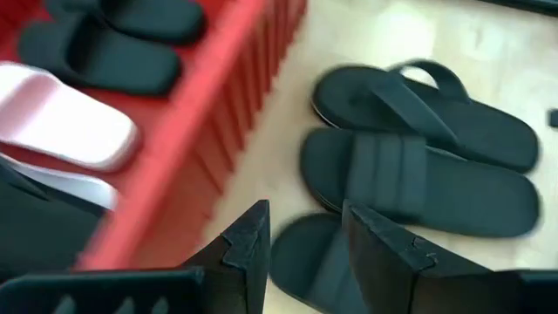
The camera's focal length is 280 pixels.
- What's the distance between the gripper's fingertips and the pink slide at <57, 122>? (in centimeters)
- Approx. 36.7 centimeters.
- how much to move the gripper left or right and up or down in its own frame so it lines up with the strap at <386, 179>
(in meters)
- 0.096 meters to the right / 0.061 meters down.
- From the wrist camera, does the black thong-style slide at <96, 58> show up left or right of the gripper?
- Left.
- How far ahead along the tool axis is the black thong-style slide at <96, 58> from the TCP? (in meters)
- Approx. 0.302 meters.
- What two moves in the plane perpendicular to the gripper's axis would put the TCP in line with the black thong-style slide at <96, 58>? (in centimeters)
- 26.0 centimeters to the left / 5.6 centimeters up.
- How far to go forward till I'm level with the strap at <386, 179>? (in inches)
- Approx. 6.5 inches.
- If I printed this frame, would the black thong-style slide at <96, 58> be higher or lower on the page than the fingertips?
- Higher.
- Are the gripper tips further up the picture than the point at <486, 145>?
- No.
